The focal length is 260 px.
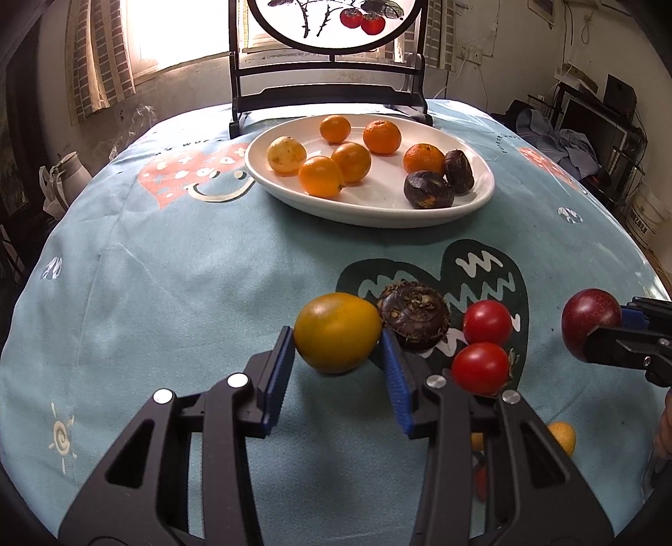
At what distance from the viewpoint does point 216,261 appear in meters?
0.17

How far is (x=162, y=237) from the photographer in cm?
17.7

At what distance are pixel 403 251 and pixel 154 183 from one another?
0.887 ft

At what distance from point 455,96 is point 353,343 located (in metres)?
1.32

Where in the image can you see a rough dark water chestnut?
(414,315)

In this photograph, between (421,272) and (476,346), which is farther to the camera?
(421,272)

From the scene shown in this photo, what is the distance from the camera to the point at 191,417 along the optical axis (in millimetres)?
61

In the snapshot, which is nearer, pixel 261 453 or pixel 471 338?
pixel 261 453

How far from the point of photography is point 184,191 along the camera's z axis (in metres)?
0.22

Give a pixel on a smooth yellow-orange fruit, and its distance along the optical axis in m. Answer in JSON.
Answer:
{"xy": [337, 331], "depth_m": 0.104}

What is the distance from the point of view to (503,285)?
16.3cm

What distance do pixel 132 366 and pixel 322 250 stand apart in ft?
0.49

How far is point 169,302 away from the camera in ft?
0.46

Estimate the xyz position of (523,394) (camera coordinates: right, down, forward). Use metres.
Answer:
(0.111, 0.076, 0.110)

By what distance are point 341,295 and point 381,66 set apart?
1.518 feet

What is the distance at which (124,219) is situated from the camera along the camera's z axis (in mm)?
186

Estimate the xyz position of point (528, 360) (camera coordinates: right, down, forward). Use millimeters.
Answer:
(124, 61, 124)

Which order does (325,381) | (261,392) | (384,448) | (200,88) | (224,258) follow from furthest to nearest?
(200,88)
(224,258)
(325,381)
(384,448)
(261,392)

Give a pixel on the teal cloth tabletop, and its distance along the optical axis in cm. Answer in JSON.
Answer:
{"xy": [189, 286], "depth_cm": 15.0}

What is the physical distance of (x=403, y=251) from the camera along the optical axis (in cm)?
18.1
